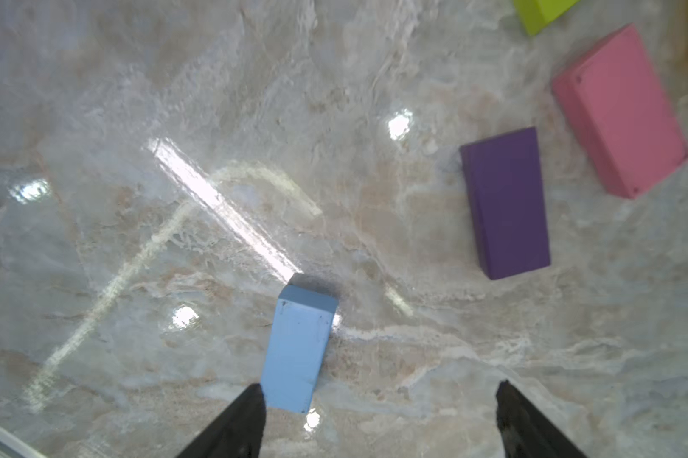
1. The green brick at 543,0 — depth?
11.0 cm.
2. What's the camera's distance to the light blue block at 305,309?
14.2 cm.
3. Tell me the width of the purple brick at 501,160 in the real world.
3.3 cm.
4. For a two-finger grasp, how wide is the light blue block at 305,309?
2.8 cm.
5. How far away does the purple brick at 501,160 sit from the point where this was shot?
12.6 cm.
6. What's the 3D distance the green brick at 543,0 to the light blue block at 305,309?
15.9 cm.
